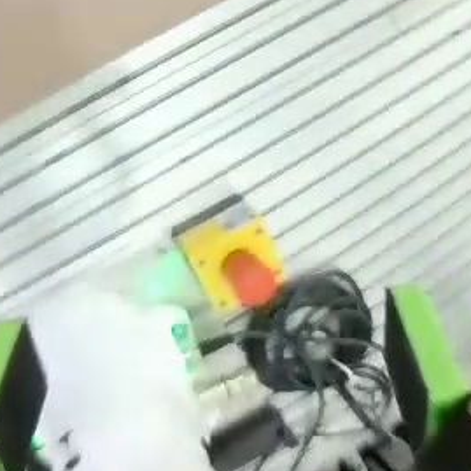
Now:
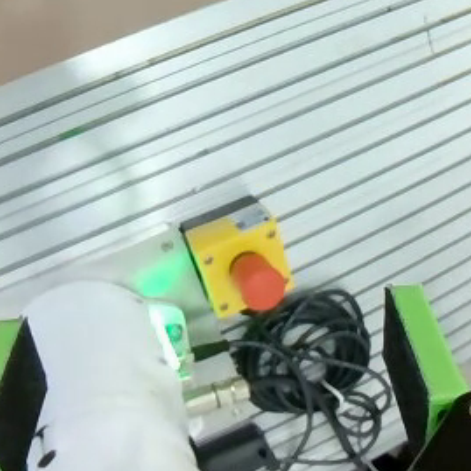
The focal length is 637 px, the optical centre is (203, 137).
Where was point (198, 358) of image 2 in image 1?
[205, 352]
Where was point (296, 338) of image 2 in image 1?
[299, 321]
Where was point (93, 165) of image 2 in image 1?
[84, 183]
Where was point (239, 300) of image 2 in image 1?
[234, 297]
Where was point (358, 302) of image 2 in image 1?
[355, 279]
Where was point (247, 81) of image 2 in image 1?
[219, 85]
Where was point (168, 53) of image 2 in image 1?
[139, 69]
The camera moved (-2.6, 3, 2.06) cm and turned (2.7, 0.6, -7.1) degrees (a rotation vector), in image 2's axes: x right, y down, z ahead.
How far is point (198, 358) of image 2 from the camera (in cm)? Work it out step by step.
Same point in image 1: (205, 352)
Lens distortion: too large to triangulate
Depth: about 54.2 cm
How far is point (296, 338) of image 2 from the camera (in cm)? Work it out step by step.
Same point in image 1: (299, 321)
Lens distortion: too large to triangulate
Depth: about 61.7 cm
